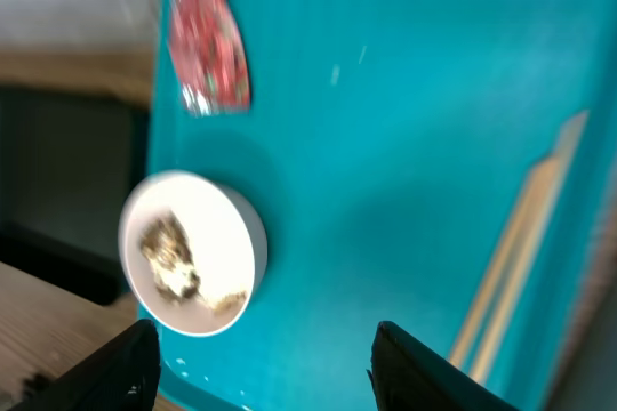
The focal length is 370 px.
does the gripper's pointing line pass within 3.5 cm of the bowl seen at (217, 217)
Write 1 for yes and 0 for no.
Answer:
0
Tell me how much farther the gripper must advance to line up with the bowl. (in centimeters) No need to be exact.
Answer:
I'd say 19 cm.
